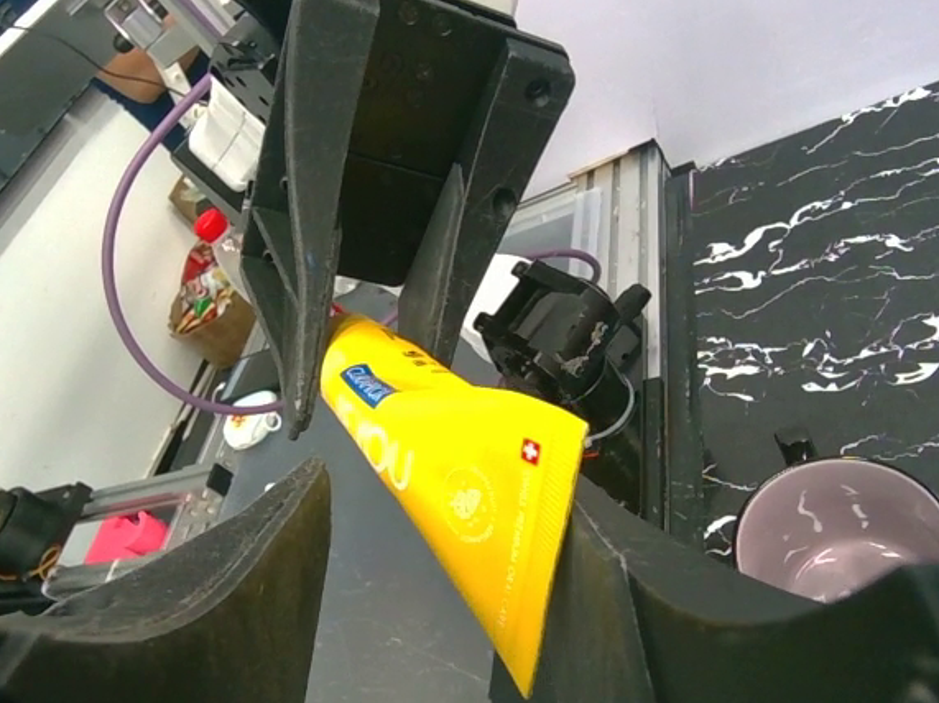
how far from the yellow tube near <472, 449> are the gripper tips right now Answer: Roughly 3.0 centimetres.
